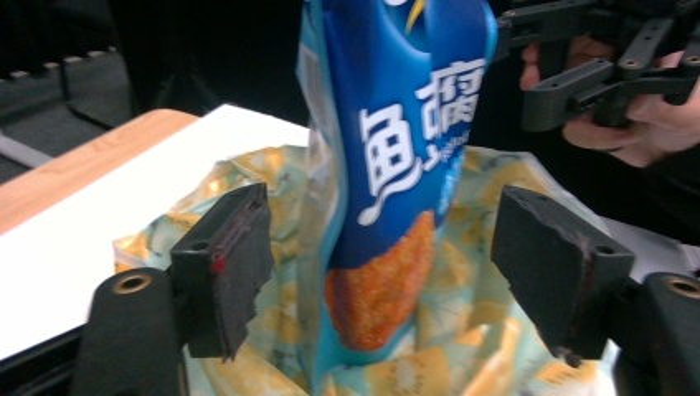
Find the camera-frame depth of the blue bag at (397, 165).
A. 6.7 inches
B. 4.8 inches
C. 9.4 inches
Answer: B
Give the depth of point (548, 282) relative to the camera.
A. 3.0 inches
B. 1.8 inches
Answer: A
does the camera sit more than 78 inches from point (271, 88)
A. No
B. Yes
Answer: A
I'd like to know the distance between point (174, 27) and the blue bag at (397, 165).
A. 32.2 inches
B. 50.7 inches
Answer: B
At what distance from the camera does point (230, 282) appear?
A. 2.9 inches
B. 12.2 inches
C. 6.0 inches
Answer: A
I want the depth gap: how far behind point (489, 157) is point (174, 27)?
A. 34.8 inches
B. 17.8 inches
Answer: A
